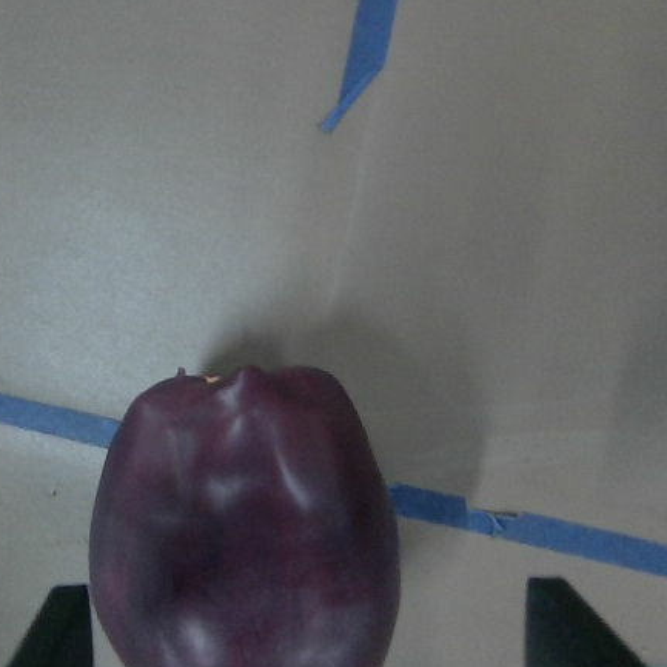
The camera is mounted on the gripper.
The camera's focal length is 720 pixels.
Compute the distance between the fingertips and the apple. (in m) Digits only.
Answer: 0.02
